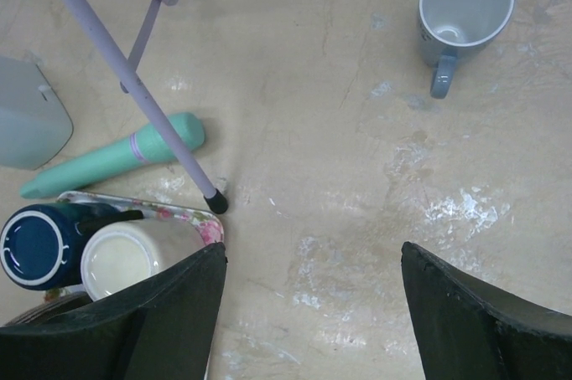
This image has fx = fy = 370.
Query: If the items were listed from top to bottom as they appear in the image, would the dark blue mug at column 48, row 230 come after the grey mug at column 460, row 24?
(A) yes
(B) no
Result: A
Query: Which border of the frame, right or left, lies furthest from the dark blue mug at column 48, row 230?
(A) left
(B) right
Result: B
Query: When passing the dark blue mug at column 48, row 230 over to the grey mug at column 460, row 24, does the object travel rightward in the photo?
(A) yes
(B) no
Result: A
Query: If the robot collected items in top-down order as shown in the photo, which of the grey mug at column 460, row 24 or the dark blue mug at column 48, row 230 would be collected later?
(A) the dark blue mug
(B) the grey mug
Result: A
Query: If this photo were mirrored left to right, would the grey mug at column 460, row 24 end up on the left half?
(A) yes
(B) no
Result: A
